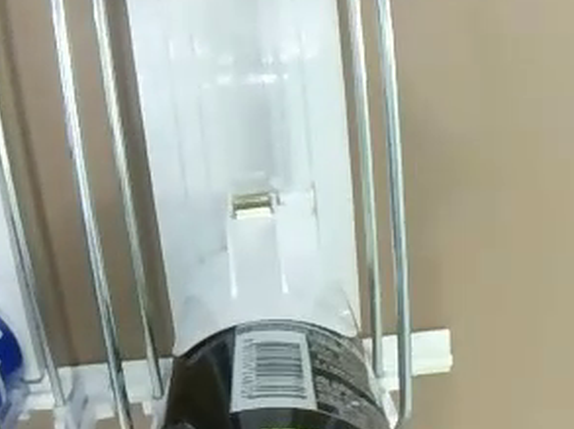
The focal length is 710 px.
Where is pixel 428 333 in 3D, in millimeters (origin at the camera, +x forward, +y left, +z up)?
(250, -51, -42)

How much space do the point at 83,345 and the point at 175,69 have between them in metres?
0.10

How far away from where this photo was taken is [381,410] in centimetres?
14.9

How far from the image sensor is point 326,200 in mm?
231

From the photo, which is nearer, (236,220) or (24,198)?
(236,220)

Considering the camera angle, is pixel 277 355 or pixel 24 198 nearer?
pixel 277 355

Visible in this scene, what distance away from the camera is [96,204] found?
23.1 cm

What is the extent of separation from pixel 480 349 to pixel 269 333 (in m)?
0.12

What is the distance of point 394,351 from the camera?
0.25 metres

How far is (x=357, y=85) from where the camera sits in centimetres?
22.5

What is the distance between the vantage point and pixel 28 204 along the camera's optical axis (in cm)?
22.9

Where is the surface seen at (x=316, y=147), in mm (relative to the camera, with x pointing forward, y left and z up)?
(227, -10, 22)

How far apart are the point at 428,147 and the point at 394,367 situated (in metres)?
0.08

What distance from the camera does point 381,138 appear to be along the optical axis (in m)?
0.23

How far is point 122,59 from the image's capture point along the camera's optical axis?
0.721 ft

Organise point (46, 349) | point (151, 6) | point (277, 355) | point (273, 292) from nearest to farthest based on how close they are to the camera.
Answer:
point (277, 355) < point (273, 292) < point (151, 6) < point (46, 349)

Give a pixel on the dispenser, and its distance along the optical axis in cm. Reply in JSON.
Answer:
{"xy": [230, 77], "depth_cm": 22.0}

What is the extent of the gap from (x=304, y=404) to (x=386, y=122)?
0.405 feet
